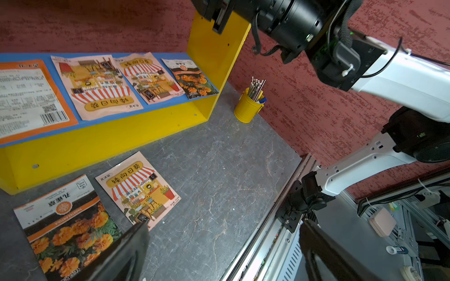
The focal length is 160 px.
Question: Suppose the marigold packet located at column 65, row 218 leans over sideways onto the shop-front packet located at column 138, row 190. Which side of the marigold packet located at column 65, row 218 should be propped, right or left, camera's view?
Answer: right

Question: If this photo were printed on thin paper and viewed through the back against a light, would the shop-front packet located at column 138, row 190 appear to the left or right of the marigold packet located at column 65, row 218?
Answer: left

